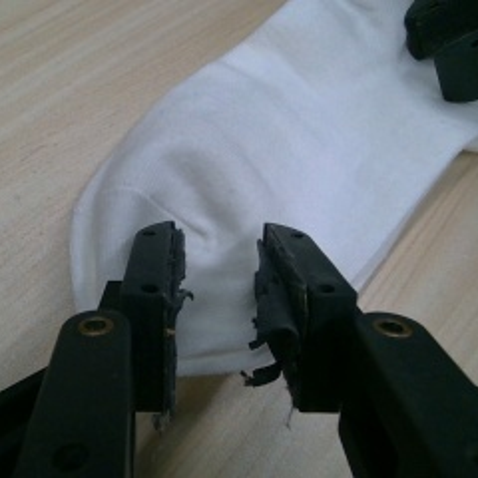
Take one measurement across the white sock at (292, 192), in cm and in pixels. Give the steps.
Actual size: about 7.8 cm
Edge pixels: (180, 84), (373, 271)
Size in the image = sqrt((373 - 180)^2 + (271 - 84)^2) = 269 px
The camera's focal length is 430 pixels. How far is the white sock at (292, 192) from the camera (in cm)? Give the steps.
Distance from the camera = focal length * actual size / size in the image = 430 * 7.8 / 269 = 12.5 cm
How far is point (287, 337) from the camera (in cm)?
7.5
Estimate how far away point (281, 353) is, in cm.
7.8
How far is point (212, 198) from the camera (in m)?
0.107
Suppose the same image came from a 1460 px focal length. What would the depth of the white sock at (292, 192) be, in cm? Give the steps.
Distance from the camera = focal length * actual size / size in the image = 1460 * 7.8 / 269 = 42.3 cm
